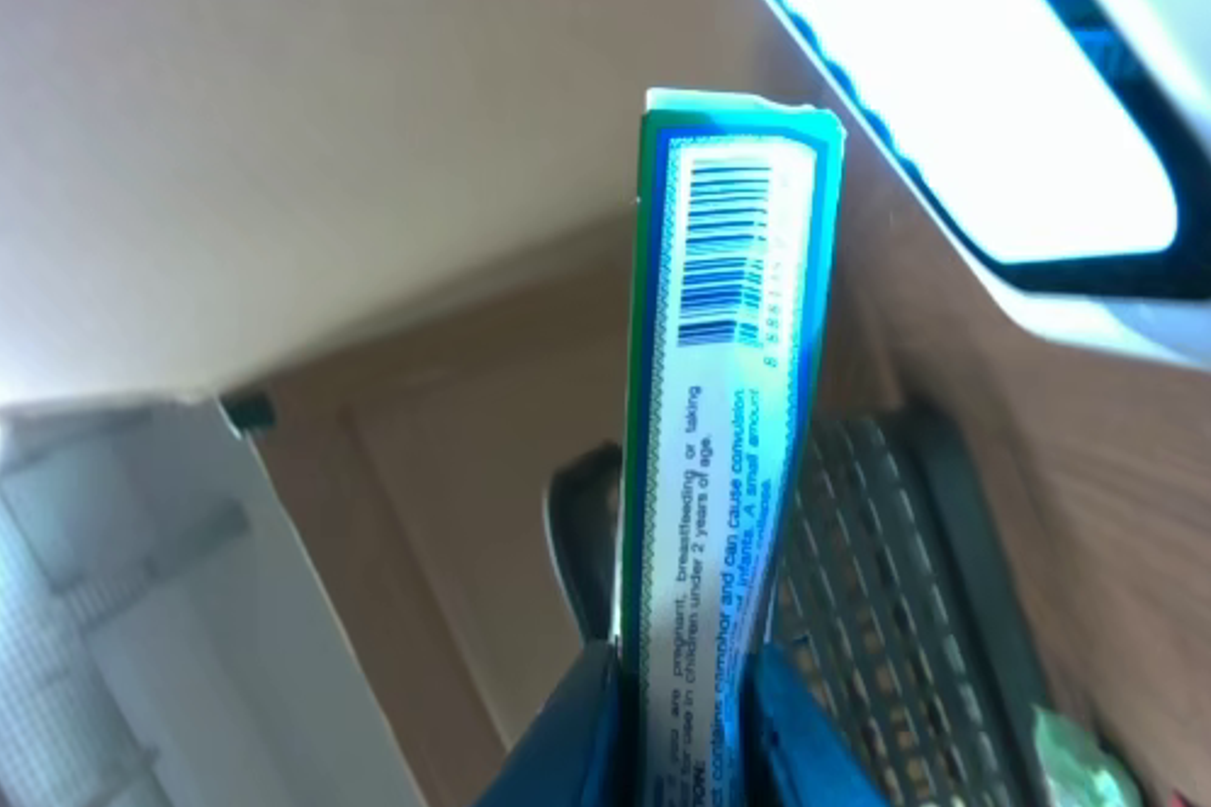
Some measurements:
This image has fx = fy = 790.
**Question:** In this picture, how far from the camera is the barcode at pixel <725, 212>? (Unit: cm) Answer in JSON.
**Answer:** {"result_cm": 7.4}

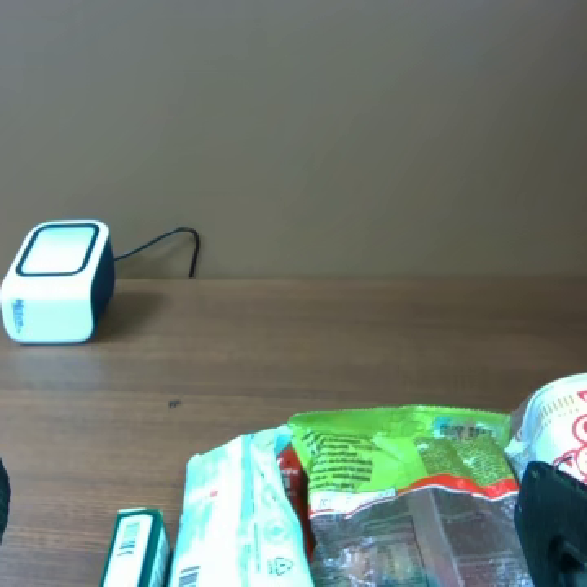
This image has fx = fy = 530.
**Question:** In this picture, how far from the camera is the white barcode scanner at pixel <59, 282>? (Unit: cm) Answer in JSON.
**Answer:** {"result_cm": 49.3}

